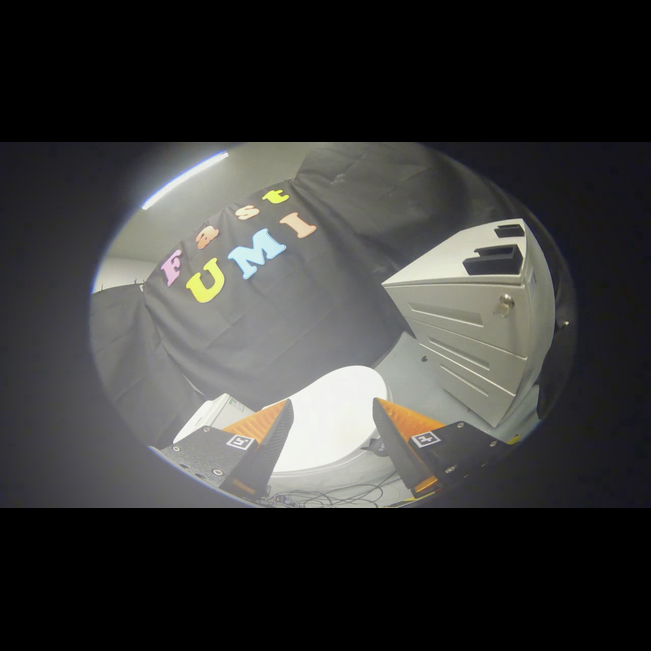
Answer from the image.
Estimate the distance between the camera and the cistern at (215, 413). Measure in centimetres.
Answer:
Approximately 37.1 cm.
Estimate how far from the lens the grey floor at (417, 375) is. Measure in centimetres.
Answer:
Approximately 86.6 cm.
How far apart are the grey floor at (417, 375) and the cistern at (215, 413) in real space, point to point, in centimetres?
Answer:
Approximately 100.3 cm.
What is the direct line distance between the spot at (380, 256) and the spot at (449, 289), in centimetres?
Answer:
Approximately 95.7 cm.
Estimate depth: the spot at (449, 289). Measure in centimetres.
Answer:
Approximately 21.8 cm.
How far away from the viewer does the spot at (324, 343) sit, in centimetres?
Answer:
Approximately 112.5 cm.
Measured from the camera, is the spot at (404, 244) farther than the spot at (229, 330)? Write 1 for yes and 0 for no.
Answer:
0
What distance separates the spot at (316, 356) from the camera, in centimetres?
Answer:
Approximately 111.9 cm.
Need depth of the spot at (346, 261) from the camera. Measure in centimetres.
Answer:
Approximately 111.5 cm.
